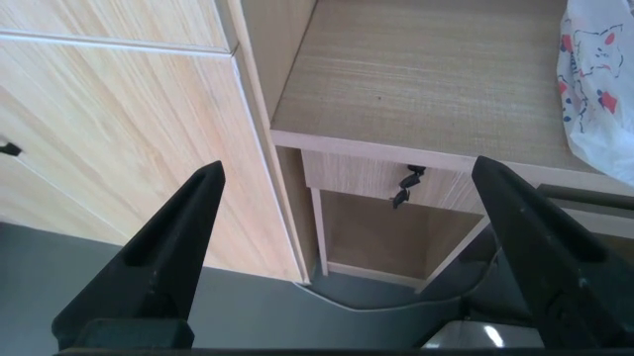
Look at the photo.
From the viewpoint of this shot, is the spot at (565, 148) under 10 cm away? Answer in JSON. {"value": false}
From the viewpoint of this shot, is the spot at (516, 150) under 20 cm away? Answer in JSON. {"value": false}
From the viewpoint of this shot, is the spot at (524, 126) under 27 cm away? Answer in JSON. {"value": false}
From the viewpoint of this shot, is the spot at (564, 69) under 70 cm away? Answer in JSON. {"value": true}
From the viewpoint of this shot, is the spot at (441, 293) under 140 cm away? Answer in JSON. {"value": true}
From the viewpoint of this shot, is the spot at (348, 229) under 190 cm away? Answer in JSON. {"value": true}
